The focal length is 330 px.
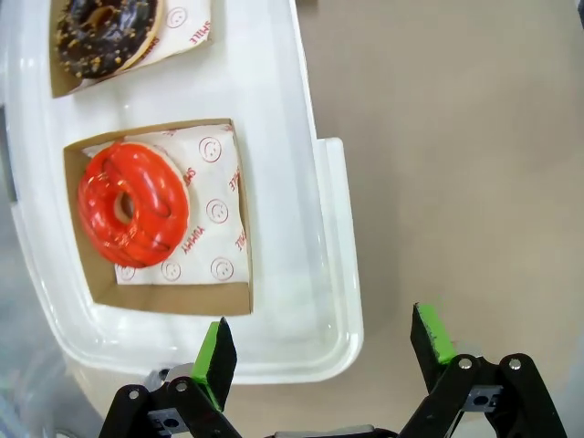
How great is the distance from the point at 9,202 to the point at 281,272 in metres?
0.249

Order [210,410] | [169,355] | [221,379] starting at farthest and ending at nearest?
[169,355], [221,379], [210,410]

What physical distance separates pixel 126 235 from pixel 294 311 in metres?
0.130

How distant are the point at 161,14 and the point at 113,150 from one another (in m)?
0.099

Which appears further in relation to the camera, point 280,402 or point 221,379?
point 280,402

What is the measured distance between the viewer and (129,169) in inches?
7.52

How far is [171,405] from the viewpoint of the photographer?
3.61 inches

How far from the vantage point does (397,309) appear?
25.6cm

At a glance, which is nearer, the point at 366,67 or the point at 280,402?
the point at 366,67

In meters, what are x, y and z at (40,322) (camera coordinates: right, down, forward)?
(-0.249, 0.098, 0.262)

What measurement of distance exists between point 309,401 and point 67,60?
345 millimetres

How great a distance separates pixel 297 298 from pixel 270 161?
99 millimetres

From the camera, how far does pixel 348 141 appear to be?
225mm

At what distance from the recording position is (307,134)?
0.215 meters

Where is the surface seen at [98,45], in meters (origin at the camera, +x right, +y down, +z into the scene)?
(-0.129, -0.125, 0.179)

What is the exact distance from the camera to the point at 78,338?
0.263m

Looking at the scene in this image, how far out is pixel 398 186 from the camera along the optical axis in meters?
0.233

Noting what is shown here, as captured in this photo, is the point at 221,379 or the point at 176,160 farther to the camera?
the point at 176,160

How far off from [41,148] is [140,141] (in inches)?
4.03

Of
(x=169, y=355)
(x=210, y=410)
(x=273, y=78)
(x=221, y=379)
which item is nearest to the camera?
(x=210, y=410)

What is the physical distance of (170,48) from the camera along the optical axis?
0.188 metres

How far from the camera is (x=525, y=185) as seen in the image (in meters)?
0.235

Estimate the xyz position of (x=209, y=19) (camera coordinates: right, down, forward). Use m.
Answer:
(-0.050, -0.137, 0.187)
